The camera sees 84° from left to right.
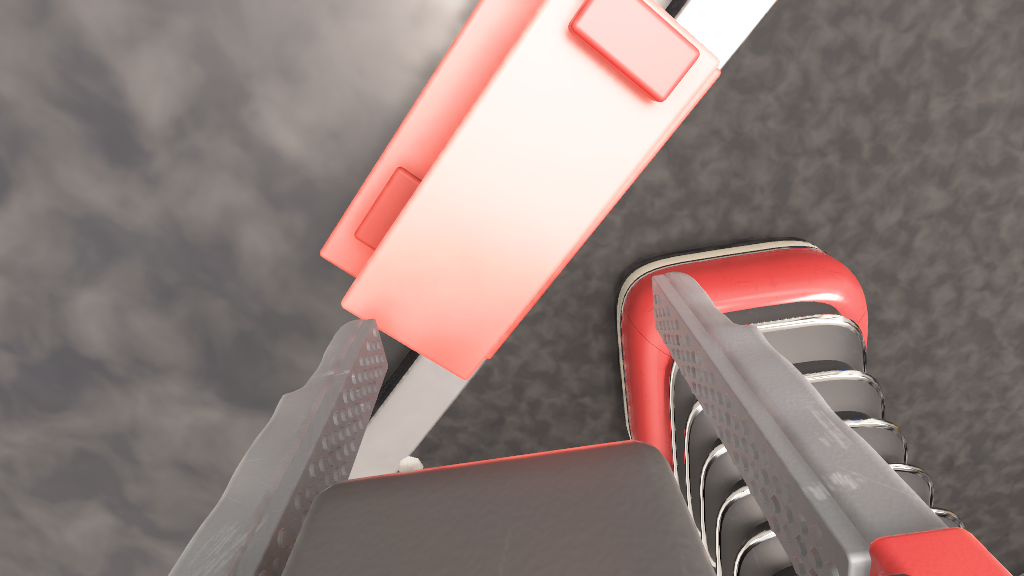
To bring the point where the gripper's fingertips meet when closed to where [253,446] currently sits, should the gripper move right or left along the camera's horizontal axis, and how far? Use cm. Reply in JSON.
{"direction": "left", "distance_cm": 5.3}

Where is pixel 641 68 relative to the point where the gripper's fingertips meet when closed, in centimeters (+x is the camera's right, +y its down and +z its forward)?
(3.6, -7.4, -0.4)

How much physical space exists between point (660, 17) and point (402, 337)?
0.436ft

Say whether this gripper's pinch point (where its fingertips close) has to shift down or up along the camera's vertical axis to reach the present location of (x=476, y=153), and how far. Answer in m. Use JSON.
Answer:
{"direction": "up", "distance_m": 0.053}

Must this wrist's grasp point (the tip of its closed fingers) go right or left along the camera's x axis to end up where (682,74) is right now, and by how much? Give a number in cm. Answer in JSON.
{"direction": "right", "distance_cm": 4.9}

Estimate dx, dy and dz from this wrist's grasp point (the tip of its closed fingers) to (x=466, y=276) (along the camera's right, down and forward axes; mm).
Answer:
(-17, -14, 29)

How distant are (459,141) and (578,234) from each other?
50 millimetres

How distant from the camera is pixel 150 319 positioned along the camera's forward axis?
1.002 feet

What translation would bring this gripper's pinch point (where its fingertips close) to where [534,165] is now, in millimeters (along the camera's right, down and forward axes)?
(6, -50, 15)

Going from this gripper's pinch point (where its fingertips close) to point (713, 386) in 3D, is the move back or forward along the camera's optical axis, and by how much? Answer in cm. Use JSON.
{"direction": "back", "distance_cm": 5.0}

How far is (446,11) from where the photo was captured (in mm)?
252

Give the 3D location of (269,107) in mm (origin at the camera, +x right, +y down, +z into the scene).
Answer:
(-114, -85, 266)

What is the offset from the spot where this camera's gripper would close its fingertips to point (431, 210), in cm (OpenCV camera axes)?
(-2.8, -3.6, 2.0)

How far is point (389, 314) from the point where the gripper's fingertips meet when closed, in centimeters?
5.6

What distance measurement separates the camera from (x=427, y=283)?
0.198 metres

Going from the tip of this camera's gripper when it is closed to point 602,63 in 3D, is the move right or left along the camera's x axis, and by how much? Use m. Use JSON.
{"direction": "right", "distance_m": 0.026}

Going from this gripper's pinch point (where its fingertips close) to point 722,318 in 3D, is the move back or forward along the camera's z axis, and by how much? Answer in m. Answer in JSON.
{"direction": "back", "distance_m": 0.036}

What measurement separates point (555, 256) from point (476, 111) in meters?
0.055

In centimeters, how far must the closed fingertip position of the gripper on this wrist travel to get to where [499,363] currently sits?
116.3

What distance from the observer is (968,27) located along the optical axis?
1068 mm
